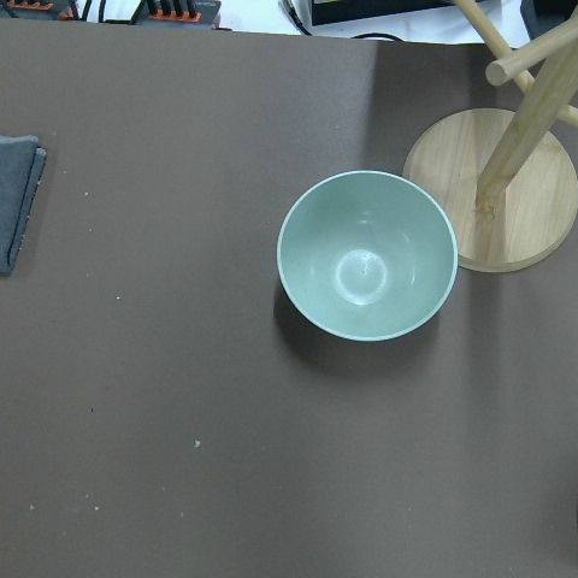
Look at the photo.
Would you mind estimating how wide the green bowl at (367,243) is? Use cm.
~13.4 centimeters.
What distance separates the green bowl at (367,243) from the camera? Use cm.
~46.5 centimeters.
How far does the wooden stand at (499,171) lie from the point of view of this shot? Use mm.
~432 millimeters.
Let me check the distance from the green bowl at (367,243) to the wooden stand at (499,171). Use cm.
~11.7 centimeters.
